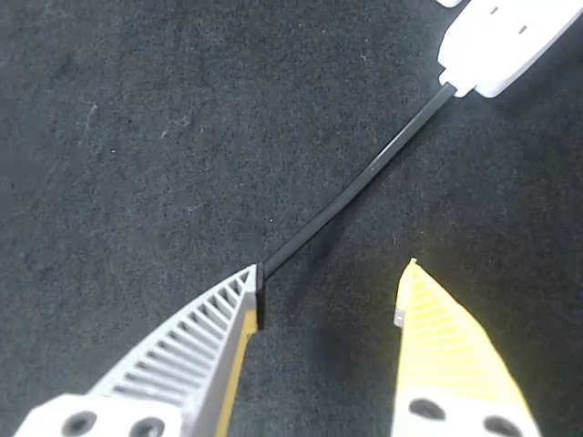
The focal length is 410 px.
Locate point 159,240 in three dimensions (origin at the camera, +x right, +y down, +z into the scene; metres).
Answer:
(-0.048, 0.011, 0.164)

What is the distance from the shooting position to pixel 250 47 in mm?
175

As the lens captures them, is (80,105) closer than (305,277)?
No

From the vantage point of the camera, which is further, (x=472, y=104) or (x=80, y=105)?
(x=80, y=105)

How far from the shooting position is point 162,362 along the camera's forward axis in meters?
0.086

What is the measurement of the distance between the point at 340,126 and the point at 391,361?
89mm

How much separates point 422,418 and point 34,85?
0.663ft

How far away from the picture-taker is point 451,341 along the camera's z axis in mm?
93

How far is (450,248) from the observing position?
14.7 cm

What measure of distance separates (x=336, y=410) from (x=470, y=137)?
109 mm

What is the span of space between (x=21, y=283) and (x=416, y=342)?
157mm

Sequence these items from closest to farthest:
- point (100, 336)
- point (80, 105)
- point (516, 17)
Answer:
point (516, 17) < point (100, 336) < point (80, 105)

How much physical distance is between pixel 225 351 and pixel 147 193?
0.096 metres

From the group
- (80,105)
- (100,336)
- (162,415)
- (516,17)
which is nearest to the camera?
(162,415)

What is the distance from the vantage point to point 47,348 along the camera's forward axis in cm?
16.3

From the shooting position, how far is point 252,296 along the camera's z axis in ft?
0.368

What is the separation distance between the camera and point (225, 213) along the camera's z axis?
0.162m

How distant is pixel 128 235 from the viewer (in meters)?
0.167

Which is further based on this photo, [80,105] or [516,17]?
[80,105]

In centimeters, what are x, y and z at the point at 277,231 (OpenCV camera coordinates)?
(-0.2, 0.7, 15.8)

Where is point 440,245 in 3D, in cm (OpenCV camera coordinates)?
(5.6, 1.1, 14.8)

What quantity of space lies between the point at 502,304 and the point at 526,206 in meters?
0.036

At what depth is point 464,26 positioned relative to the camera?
0.475ft
